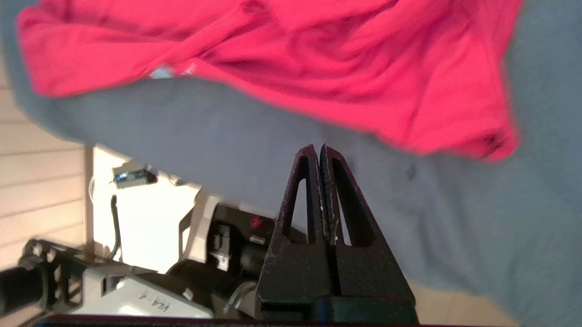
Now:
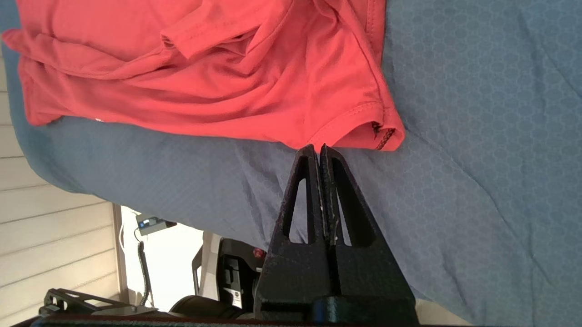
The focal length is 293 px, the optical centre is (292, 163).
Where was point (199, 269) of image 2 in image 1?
[186, 231]
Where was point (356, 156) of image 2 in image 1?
[449, 159]
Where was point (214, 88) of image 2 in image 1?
[300, 64]
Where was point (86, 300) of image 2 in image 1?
[75, 255]
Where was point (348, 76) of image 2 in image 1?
[470, 83]
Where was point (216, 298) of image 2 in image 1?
[203, 261]
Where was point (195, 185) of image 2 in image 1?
[246, 158]
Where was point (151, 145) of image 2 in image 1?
[198, 108]
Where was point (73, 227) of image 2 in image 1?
[41, 172]
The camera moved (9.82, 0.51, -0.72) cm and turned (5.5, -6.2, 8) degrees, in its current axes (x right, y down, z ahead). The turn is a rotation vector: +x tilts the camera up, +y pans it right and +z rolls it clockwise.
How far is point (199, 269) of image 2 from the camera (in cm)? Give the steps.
In image 1: (186, 231)
Lens distortion: small
Corrected for the turn = (186, 231) rotated by (-5.5, 6.2, -8) degrees = (230, 271)
Disparity in x = 230 - 199 = 31 px
Pixels from centre = 230 - 292 = -62 px
Depth = (focal length × move right - pixels from centre × move ahead) / disparity = (293 × 9.82 - (-62) × (-0.72)) / 31 = (2877.26 - 44.64) / 31 = 2832.62 / 31 = 91.4 cm
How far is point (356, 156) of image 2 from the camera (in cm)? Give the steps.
In image 1: (449, 159)
Lens distortion: small
Corrected for the turn = (449, 159) rotated by (-5.5, 6.2, -8) degrees = (492, 162)
Disparity in x = 492 - 356 = 136 px
Pixels from centre = 492 - 292 = 200 px
Depth = (focal length × move right - pixels from centre × move ahead) / disparity = (293 × 9.82 - 200 × (-0.72)) / 136 = (2877.26 - (-144)) / 136 = 3021.26 / 136 = 22.2 cm
